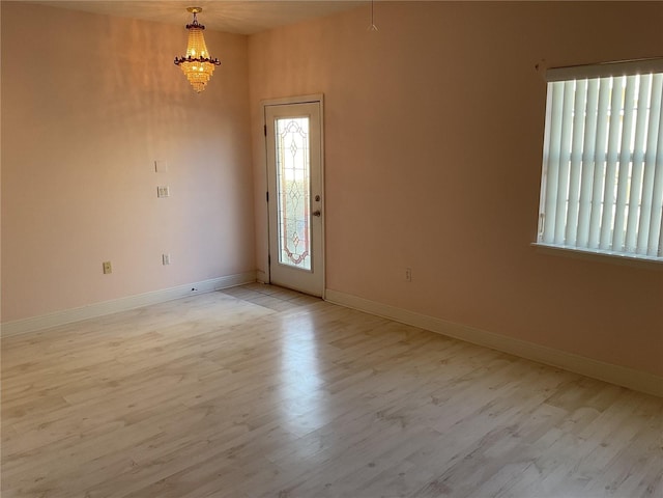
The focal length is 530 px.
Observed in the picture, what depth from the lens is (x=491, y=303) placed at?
4.13 m

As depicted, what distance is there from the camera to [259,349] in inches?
165

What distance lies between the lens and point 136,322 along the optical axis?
486cm

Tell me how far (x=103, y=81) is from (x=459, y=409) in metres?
4.14

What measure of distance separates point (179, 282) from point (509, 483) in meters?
4.07

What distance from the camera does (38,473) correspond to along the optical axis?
8.59 feet

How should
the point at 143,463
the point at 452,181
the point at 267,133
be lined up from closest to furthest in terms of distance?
the point at 143,463 < the point at 452,181 < the point at 267,133

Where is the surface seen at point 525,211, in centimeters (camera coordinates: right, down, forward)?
(140, -27, 381)

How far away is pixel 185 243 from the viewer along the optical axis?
5641 mm

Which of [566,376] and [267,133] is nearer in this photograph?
[566,376]

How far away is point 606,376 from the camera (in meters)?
3.56

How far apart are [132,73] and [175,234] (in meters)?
1.63

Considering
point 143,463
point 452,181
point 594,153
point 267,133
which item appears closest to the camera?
point 143,463

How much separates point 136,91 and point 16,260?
1.89 metres

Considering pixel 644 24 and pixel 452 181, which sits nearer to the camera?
pixel 644 24

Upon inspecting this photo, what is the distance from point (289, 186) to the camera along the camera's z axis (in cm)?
572

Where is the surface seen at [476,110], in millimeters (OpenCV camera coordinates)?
(1090, -1043, 3988)

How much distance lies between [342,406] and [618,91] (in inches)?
102

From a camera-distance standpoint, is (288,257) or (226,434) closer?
(226,434)

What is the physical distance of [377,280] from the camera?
4.96 metres

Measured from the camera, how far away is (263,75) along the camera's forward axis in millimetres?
5730

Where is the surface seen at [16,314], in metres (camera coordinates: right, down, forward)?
(-2.71, 0.57, 4.55)

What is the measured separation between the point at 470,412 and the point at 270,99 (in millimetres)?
3907
